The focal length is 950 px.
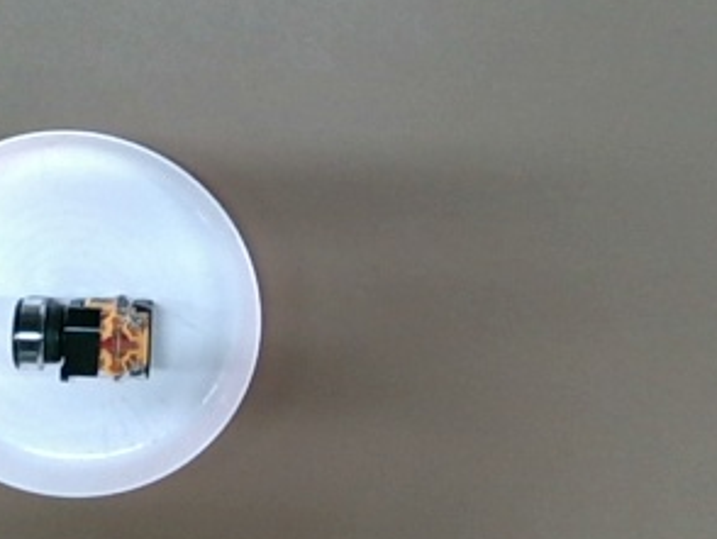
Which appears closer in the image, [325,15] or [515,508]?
[325,15]

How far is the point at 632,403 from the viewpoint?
51.6 cm

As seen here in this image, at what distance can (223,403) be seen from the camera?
467 mm

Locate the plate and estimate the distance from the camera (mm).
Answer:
(67,203), 444 mm

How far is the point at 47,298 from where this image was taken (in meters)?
0.45

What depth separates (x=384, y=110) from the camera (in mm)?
462

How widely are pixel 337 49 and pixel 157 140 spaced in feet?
0.31

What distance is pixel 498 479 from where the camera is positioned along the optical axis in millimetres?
515

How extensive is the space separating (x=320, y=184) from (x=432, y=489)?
0.17 m

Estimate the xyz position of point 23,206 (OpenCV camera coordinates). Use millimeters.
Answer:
(-162, -31, 440)

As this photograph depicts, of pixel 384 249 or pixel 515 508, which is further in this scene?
pixel 515 508

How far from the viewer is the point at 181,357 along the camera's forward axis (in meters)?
0.47

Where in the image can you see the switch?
(84, 340)

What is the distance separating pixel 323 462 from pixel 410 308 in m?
0.09

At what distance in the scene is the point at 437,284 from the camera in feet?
1.59

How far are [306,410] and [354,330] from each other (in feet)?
0.16

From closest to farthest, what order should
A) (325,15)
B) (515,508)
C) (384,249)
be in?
(325,15), (384,249), (515,508)

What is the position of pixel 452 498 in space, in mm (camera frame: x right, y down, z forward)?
(49, 123, 513)

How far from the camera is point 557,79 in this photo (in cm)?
47.2
